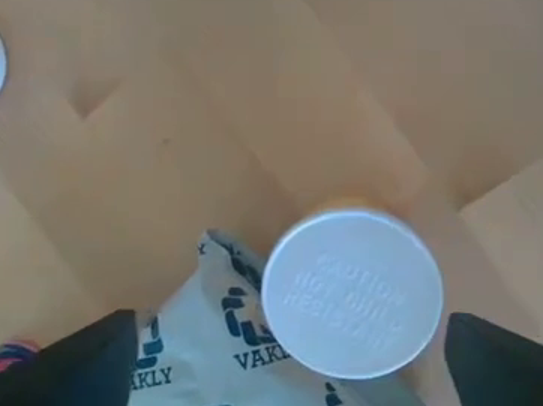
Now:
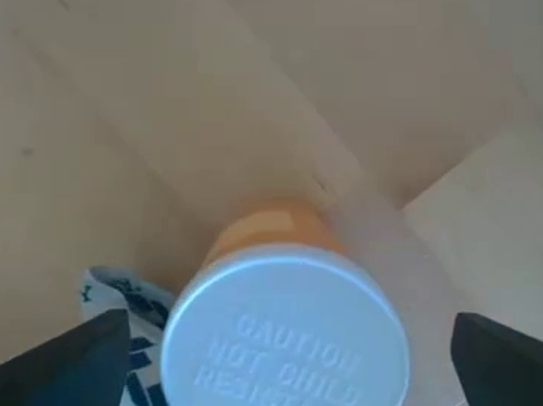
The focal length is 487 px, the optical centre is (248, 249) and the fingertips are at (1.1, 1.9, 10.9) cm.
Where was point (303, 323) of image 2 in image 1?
[366, 263]
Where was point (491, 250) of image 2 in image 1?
[535, 254]
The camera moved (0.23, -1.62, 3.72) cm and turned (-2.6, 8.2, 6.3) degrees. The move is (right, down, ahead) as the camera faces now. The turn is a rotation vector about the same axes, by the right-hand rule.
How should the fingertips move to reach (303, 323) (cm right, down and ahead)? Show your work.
Match in image 1: (366, 263)
Lens distortion: small
Corrected for the turn = (366, 263) rotated by (2.6, -8.2, -6.3) degrees = (294, 232)
Disparity in y = 232 - 323 = -91 px
Pixels from centre = 232 - 249 = -17 px
Depth = (focal length × move down - pixels from centre × move ahead) / disparity = (487 × (-1.62) - (-17) × 3.72) / (-91) = (-788.94 - (-63.24)) / (-91) = -725.7 / (-91) = 8.0 cm
Right of the camera = (x - centre x) × depth / focal length = (303 - 248) × 8.0 / 487 = 0.9 cm
Down from the camera = (y - centre y) × depth / focal length = (323 - 249) × 8.0 / 487 = 1.2 cm
Offset = (right, down, depth) - fingertips = (0.9, 1.2, 8.0) - (1.1, 1.9, 10.9) = (-0.2, -0.7, -2.9) cm
Between the fingers? maybe
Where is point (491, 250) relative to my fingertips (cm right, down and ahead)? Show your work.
Match in image 1: (535, 254)
Lens distortion: small
Corrected for the turn = (535, 254) rotated by (2.6, -8.2, -6.3) degrees = (446, 207)
Disparity in x = 446 - 491 = -45 px
Pixels from centre = 446 - 248 = 198 px
Depth = (focal length × move right - pixels from centre × move ahead) / disparity = (487 × 0.23 - 198 × 3.72) / (-45) = (112.01 - 736.56) / (-45) = -624.55 / (-45) = 13.9 cm
Right of the camera = (x - centre x) × depth / focal length = (491 - 248) × 13.9 / 487 = 6.9 cm
Down from the camera = (y - centre y) × depth / focal length = (250 - 249) × 13.9 / 487 = 0.0 cm
Offset = (right, down, depth) - fingertips = (6.9, 0.0, 13.9) - (1.1, 1.9, 10.9) = (5.8, -1.9, 3.0) cm
Between the fingers? no
